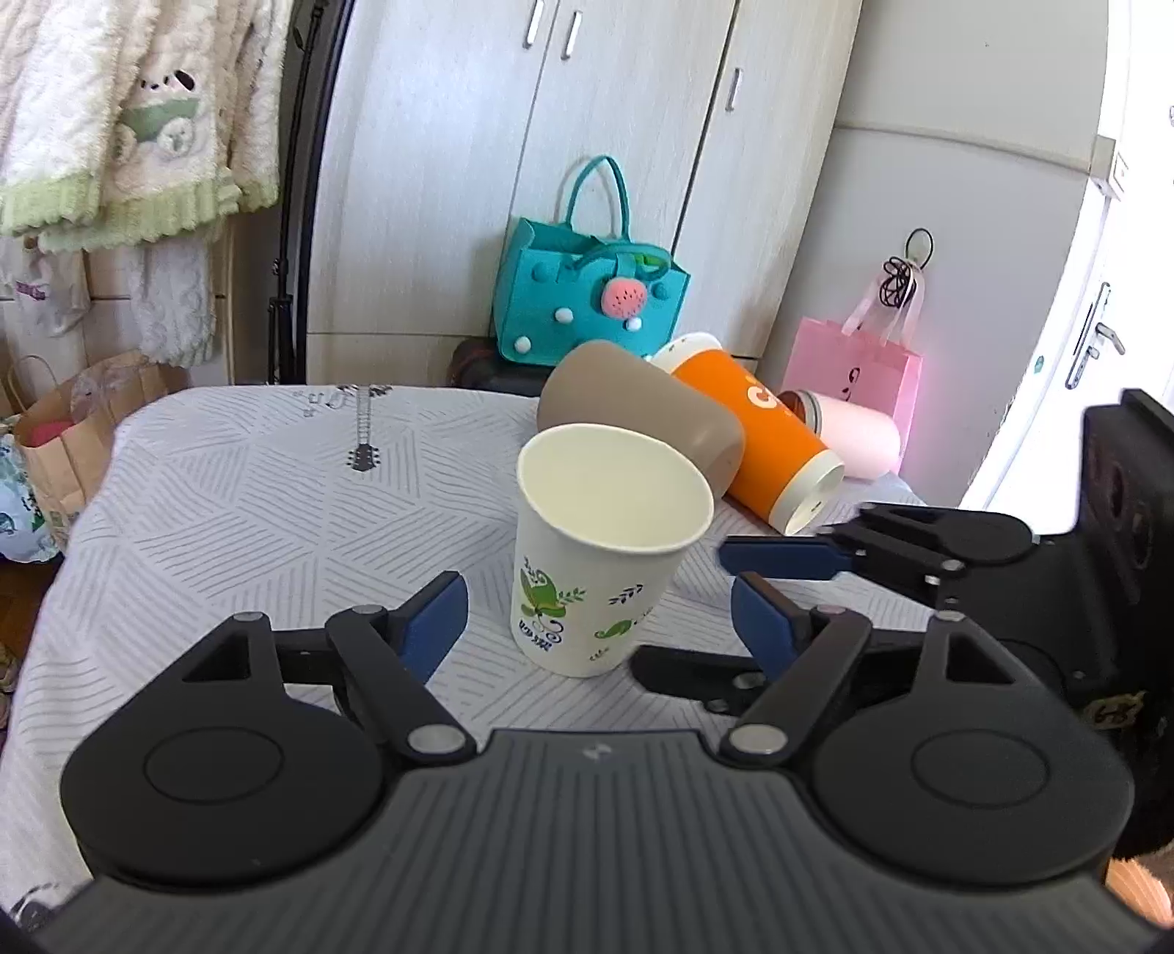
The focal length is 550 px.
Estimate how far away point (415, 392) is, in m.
0.36
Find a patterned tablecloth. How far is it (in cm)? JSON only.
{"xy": [243, 507], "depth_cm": 22.7}
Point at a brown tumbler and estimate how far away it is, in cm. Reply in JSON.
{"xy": [639, 412], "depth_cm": 28.6}
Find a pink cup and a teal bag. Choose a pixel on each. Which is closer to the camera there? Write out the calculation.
Pink cup: pixel (852, 434), depth ≈ 39.4 cm
Teal bag: pixel (588, 294), depth ≈ 83.0 cm
Compare the depths: 39.4 < 83.0
Closer: pink cup
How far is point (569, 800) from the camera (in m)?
0.05
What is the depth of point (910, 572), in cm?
17.1
